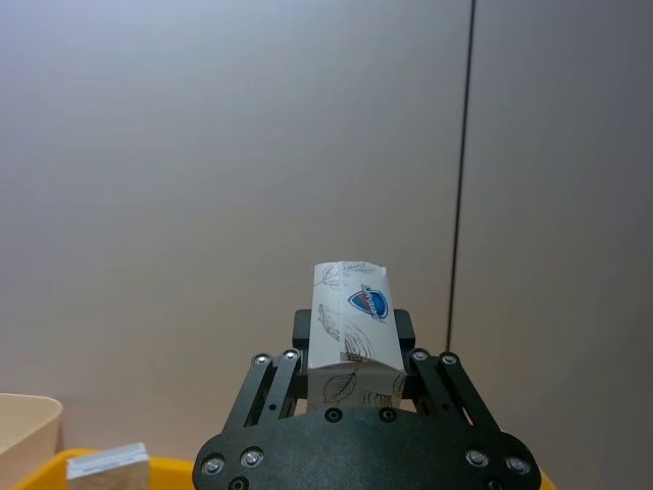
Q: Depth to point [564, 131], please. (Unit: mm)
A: 431 mm
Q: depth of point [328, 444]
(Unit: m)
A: 0.110 m
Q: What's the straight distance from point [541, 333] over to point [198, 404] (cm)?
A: 40.4 cm
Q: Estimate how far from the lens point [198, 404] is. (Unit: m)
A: 0.480 m
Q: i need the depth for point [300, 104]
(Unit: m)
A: 0.460 m
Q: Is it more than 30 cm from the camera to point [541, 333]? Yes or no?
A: yes
